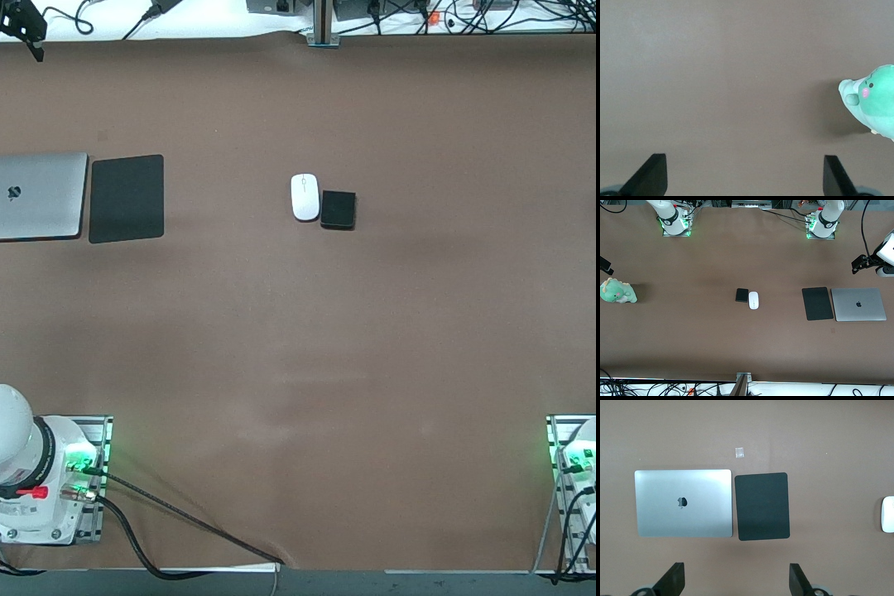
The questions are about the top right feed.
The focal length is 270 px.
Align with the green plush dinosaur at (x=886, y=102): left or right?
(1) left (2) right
(2)
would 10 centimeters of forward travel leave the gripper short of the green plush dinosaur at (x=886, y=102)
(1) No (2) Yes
(2)
